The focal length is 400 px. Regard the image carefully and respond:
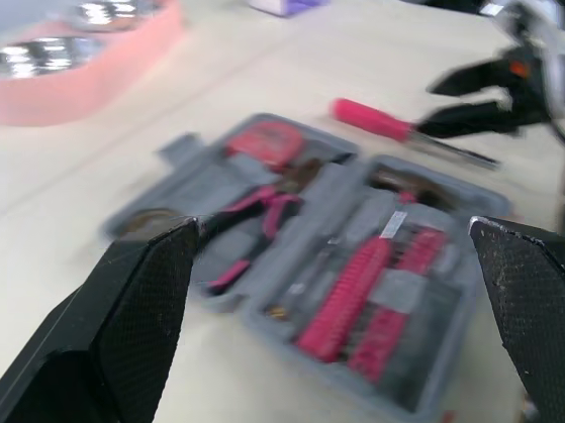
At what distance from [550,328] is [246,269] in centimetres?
21.3

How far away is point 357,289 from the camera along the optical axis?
246 mm

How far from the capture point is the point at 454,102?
44.3 cm

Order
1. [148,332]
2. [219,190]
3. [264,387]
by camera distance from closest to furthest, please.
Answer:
[148,332] → [264,387] → [219,190]

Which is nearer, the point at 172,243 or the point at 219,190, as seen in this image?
the point at 172,243

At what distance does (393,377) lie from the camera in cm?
21.8

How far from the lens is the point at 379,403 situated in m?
0.197

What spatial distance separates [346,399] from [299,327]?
0.047m

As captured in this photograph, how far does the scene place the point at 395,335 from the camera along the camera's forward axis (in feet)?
0.743

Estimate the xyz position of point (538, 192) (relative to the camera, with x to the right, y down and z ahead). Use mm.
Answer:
(225, -17, 336)

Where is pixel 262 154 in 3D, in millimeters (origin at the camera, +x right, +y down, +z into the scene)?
(-18, -50, 348)

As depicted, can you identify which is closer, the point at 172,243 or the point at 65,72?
the point at 172,243

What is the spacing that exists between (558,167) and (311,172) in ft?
0.785

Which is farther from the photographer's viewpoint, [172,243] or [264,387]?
[264,387]

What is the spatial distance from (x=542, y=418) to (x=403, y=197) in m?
0.250

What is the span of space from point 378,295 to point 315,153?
15.6 cm

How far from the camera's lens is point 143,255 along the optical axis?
0.073 m

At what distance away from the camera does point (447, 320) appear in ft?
0.792

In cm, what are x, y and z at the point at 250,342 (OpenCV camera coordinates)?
(-1.9, 7.8, 23.8)

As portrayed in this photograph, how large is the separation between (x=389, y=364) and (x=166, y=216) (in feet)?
0.623

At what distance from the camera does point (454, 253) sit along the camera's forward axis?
272 mm

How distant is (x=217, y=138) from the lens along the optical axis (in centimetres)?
39.1

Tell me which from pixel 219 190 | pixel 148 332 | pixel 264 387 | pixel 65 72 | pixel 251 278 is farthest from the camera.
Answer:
pixel 65 72
